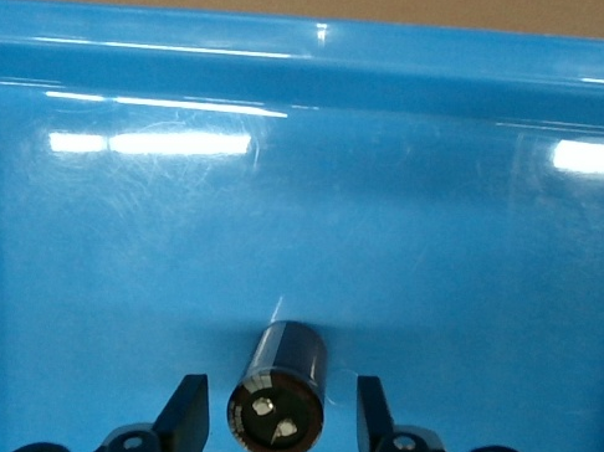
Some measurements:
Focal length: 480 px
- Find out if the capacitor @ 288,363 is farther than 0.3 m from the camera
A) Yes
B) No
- B
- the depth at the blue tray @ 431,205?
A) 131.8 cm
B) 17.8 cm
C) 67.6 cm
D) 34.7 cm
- B
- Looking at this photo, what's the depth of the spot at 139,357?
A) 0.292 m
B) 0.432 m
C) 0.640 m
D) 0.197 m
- D
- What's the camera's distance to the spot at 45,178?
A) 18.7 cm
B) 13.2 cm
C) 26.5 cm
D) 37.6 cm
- A
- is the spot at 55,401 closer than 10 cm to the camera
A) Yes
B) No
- B
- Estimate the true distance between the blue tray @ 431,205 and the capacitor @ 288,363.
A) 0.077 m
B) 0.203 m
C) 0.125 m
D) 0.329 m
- A
